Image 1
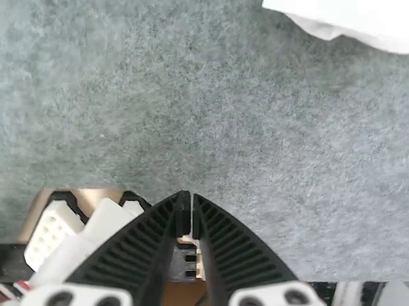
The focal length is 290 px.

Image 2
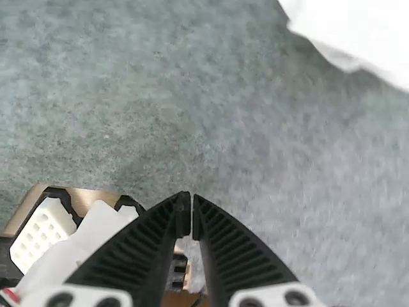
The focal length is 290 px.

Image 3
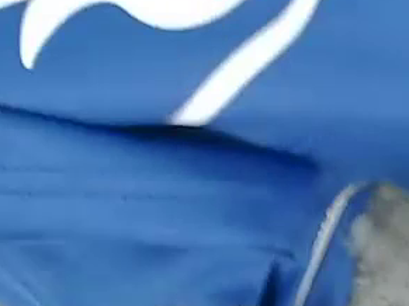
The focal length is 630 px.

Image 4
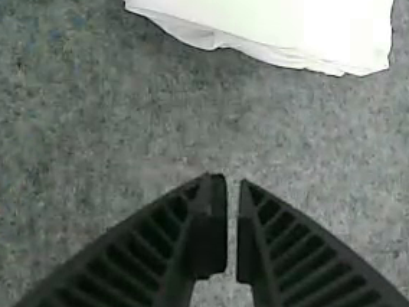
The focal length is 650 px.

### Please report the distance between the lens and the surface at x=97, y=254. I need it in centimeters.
roughly 10.8 cm

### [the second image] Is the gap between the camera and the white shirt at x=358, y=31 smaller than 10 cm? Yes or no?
no

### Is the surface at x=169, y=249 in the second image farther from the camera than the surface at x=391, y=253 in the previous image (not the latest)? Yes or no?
no

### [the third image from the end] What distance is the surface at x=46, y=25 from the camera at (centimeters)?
roughly 17.3 cm

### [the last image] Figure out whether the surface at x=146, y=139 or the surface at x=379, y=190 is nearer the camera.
the surface at x=146, y=139

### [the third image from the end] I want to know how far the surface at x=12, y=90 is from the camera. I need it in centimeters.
roughly 18.7 cm

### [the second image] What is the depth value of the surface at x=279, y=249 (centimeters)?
roughly 24.4 cm

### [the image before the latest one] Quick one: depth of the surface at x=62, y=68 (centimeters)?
roughly 16.0 cm

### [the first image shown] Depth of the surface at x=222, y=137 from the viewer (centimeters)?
roughly 21.1 cm

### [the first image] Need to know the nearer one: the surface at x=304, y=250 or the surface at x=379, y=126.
the surface at x=379, y=126

